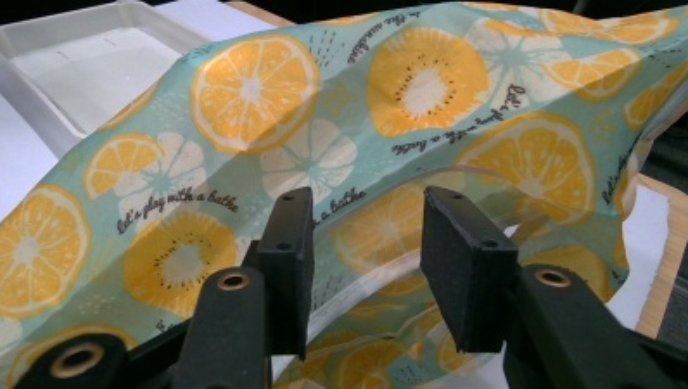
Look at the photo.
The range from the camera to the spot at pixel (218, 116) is 5.9 in.
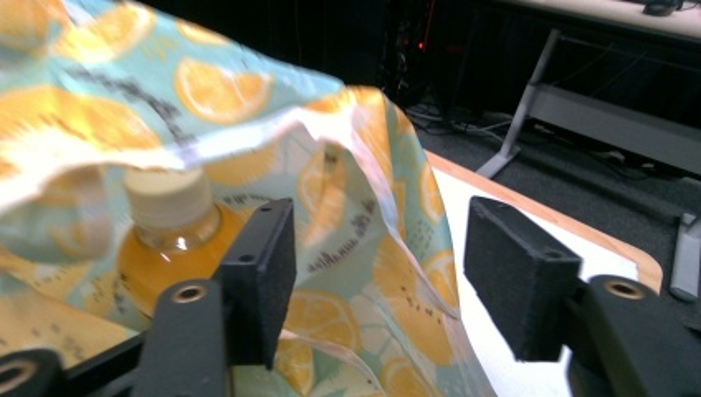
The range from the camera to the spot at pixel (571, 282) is 2.7 in.
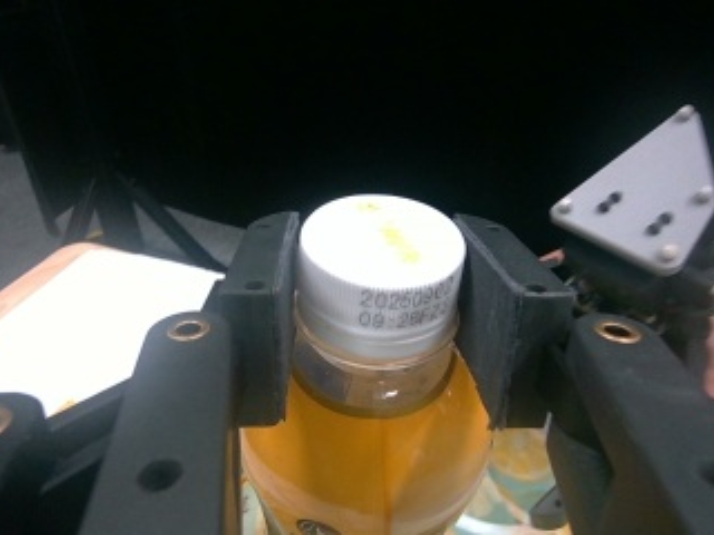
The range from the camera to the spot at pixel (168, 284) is 17.2 in.
